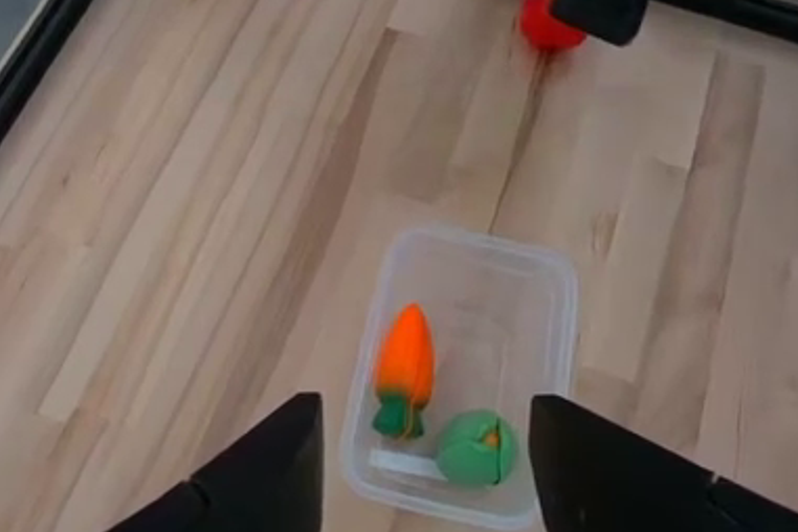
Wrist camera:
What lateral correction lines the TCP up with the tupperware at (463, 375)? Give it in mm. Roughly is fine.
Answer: 56 to the right
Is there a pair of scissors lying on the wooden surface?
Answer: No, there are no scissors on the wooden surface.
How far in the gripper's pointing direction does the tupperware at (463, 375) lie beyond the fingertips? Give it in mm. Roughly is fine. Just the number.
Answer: 346
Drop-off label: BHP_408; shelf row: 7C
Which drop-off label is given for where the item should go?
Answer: BHP_408
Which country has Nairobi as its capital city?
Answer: Kenya
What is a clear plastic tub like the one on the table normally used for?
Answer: It is normally used for storing food or other small items.
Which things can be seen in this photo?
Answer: A clear plastic container, an orange and green toy carrot, a round green toy vegetable, a partly hidden red object, black gripper fingers and a wooden tabletop are in view.
